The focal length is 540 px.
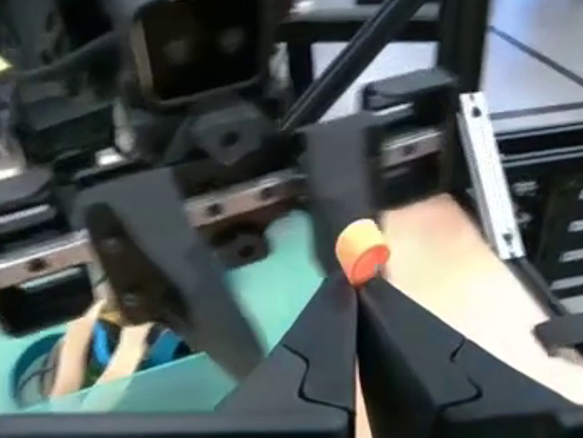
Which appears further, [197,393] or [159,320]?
[197,393]

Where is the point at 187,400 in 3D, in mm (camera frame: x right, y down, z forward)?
(-60, 105, 319)

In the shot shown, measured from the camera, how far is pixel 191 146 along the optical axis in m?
0.188

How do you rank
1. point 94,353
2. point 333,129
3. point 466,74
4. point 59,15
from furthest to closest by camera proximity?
point 466,74
point 94,353
point 59,15
point 333,129

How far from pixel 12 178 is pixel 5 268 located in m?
0.028

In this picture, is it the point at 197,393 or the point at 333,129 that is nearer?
the point at 333,129

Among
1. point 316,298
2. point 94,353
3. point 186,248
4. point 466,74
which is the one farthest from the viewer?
point 466,74

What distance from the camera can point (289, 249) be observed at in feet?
1.563

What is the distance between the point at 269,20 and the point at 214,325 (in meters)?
0.100

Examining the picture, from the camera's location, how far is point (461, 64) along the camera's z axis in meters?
0.473

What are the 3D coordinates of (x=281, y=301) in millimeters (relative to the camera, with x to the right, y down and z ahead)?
(-8, 65, 434)

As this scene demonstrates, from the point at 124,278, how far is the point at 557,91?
2745mm

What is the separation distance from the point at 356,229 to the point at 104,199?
0.274 ft

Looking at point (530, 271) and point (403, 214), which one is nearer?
point (530, 271)

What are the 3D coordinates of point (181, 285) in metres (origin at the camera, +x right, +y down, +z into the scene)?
(-0.031, 0.018, 0.152)

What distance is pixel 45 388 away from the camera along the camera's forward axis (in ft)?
1.180

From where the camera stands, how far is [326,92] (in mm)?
461

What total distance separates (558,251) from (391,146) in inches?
18.71

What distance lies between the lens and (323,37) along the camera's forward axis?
874mm

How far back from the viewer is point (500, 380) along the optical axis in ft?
0.209

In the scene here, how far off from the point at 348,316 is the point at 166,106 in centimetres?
12.4

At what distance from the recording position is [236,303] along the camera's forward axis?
150 millimetres

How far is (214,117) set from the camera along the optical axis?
0.596 feet
